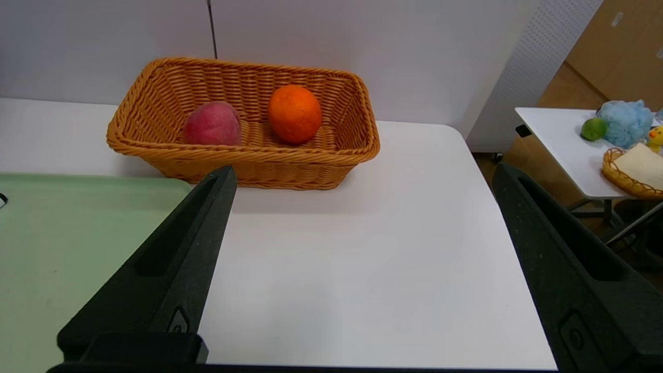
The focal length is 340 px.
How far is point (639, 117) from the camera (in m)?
1.024
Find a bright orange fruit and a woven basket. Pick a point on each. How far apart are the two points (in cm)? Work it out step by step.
Bright orange fruit: pixel (293, 108), depth ≈ 43.2 cm
Woven basket: pixel (180, 83), depth ≈ 47.2 cm
Gap across the image ≈ 17.0 cm
Depth gap = 47.2 - 43.2 = 4.0 cm
Distance = √(gap across the image² + depth gap²) = √(17.0² + 4.0²) = 17.5 cm
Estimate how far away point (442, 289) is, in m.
0.367
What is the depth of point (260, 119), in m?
0.510
